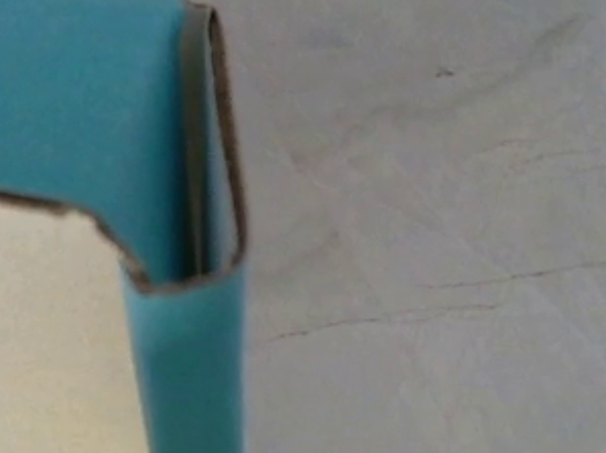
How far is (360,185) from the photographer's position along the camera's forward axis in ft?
0.698

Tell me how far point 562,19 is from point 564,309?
8.2 centimetres

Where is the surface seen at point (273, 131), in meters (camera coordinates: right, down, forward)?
(-0.008, -0.025, 0.208)

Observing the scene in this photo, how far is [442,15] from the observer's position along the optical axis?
22.7 cm

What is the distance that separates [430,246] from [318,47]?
6.0 centimetres

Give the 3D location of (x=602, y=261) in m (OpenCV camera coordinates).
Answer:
(0.081, 0.009, 0.230)

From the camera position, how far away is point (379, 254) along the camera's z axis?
8.33 inches

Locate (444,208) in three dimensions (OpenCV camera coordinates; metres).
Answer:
(0.037, -0.005, 0.219)

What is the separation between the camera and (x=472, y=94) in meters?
0.226

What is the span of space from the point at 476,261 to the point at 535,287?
0.059 feet

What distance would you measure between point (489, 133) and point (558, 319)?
2.10 inches

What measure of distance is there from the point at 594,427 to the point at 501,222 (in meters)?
0.059

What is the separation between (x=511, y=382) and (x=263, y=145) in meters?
0.090

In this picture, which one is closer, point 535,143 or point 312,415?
point 312,415

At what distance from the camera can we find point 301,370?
201 mm

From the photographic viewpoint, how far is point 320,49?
0.705 ft

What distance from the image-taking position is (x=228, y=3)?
209 millimetres

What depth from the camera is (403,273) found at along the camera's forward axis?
213 mm

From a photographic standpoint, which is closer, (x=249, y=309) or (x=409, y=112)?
(x=249, y=309)

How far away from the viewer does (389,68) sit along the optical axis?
0.220 metres
